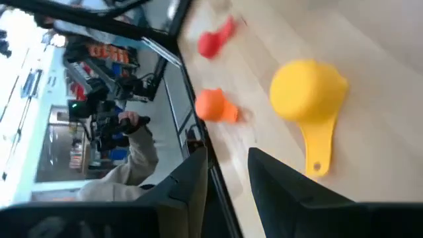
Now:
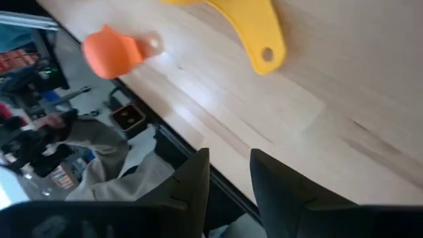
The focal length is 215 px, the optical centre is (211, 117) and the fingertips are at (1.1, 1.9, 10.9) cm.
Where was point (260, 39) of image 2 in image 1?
[316, 157]
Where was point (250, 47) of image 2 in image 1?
[309, 157]
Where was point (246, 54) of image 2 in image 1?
[304, 160]
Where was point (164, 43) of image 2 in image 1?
[254, 122]
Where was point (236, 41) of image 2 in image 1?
[302, 149]
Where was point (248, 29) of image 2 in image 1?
[312, 147]
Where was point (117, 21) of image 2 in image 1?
[229, 91]
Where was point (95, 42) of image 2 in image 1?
[210, 95]
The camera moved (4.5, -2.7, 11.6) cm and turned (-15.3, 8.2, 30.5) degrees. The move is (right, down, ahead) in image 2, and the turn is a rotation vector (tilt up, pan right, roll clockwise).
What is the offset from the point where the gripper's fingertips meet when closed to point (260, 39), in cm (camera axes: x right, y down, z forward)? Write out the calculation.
In image 1: (316, 157)
Lens distortion: small, but the point shifts too little to triangulate reliably
Depth by eye ≈ 15.0 cm
Right of the camera = (x - centre x) × depth / focal length = (260 - 211) × 15.0 / 215 = 3.4 cm
Down from the camera = (y - centre y) × depth / focal length = (39 - 117) × 15.0 / 215 = -5.4 cm
From the fingertips = (right, down, depth) - fingertips = (3.4, -5.4, 15.0) - (1.1, 1.9, 10.9) = (2.3, -7.3, 4.1) cm
Between the fingers? no
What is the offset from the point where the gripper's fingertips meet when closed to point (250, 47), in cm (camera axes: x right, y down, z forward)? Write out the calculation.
In image 1: (309, 157)
Lens distortion: small, but the point shifts too little to triangulate reliably
Depth by eye ≈ 15.7 cm
Right of the camera = (x - centre x) × depth / focal length = (250 - 211) × 15.7 / 215 = 2.8 cm
Down from the camera = (y - centre y) × depth / focal length = (47 - 117) × 15.7 / 215 = -5.1 cm
From the fingertips = (right, down, depth) - fingertips = (2.8, -5.1, 15.7) - (1.1, 1.9, 10.9) = (1.7, -7.0, 4.8) cm
Between the fingers? no
